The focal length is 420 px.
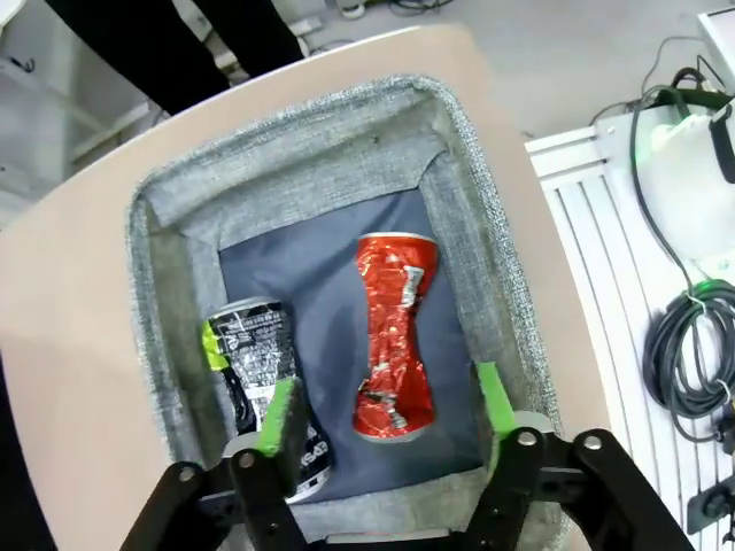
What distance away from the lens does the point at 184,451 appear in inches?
9.10

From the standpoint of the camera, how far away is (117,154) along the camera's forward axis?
350mm

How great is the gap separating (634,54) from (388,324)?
1370mm

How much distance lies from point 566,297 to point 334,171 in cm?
18.6

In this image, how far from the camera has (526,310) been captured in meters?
0.193

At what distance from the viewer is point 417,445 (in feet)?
0.886

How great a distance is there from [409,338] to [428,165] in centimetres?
12.0

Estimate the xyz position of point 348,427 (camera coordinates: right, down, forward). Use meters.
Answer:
(-0.013, 0.102, 0.279)

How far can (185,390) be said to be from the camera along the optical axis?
0.834ft

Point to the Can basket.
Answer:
(459,172)

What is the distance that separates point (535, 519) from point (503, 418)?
158 mm

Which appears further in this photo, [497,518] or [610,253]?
[610,253]

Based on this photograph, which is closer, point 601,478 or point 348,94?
point 601,478

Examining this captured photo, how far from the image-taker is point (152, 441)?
12.24 inches

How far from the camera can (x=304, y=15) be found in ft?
3.924

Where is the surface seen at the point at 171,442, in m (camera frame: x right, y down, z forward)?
(-0.120, 0.099, 0.224)

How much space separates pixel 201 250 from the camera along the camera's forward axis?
304 millimetres
